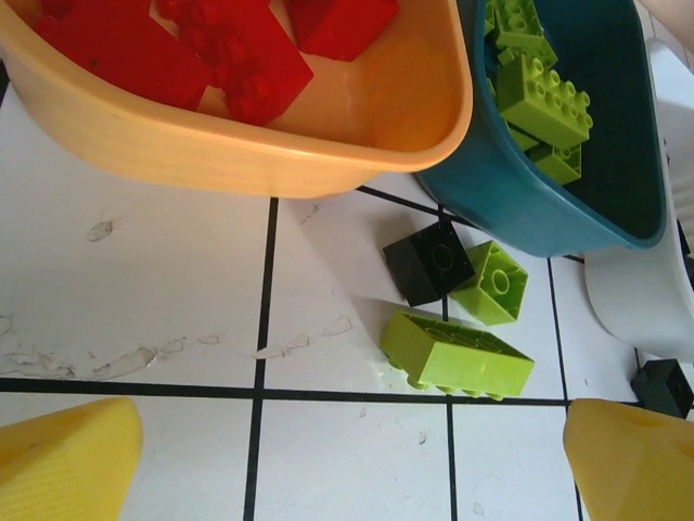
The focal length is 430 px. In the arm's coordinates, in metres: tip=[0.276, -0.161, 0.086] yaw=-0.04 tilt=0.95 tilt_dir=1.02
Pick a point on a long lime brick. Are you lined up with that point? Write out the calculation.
Long lime brick: at (457, 356)
Going straight down, the gripper lands at: (230, 414)
Offset right in the picture ≈ 0.080 m
Offset up in the picture ≈ 0.023 m
Picture right, in the arm's axes = (cos(yaw), sin(yaw)) = (cos(-0.04), sin(-0.04)) = (0.999, -0.040)
Picture up, in the arm's axes = (-sin(yaw), cos(yaw)) = (0.040, 0.999)
Move = offset right × picture right + offset up × picture up = 0.080 × (0.999, -0.040) + 0.023 × (0.040, 0.999) = (0.081, 0.020) m
Goal = tip + move = (0.276, -0.161) + (0.081, 0.020) = (0.357, -0.141) m
Distance to move = √(0.081² + 0.020²) = 0.083 m
Lined up (within 0.02 m)? 0.083 ≥ 0.02, so no
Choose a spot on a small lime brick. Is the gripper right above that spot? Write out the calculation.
Small lime brick: at (492, 282)
Going straight down, the gripper lands at: (230, 414)
Offset right in the picture ≈ 0.122 m
Offset up in the picture ≈ 0.064 m
Picture right, in the arm's axes = (cos(yaw), sin(yaw)) = (cos(-0.04), sin(-0.04)) = (0.999, -0.040)
Picture up, in the arm's axes = (-sin(yaw), cos(yaw)) = (0.040, 0.999)
Move = offset right × picture right + offset up × picture up = 0.122 × (0.999, -0.040) + 0.064 × (0.040, 0.999) = (0.124, 0.059) m
Goal = tip + move = (0.276, -0.161) + (0.124, 0.059) = (0.400, -0.102) m
Distance to move = √(0.124² + 0.059²) = 0.137 m
Lined up (within 0.02 m)? 0.137 ≥ 0.02, so no
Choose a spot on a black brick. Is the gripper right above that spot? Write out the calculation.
Black brick: at (428, 261)
Going straight down, the gripper lands at: (230, 414)
Offset right in the picture ≈ 0.077 m
Offset up in the picture ≈ 0.066 m
Picture right, in the arm's axes = (cos(yaw), sin(yaw)) = (cos(-0.04), sin(-0.04)) = (0.999, -0.040)
Picture up, in the arm's axes = (-sin(yaw), cos(yaw)) = (0.040, 0.999)
Move = offset right × picture right + offset up × picture up = 0.077 × (0.999, -0.040) + 0.066 × (0.040, 0.999) = (0.080, 0.063) m
Goal = tip + move = (0.276, -0.161) + (0.080, 0.063) = (0.356, -0.098) m
Distance to move = √(0.080² + 0.063²) = 0.102 m
Lined up (within 0.02 m)? 0.102 ≥ 0.02, so no
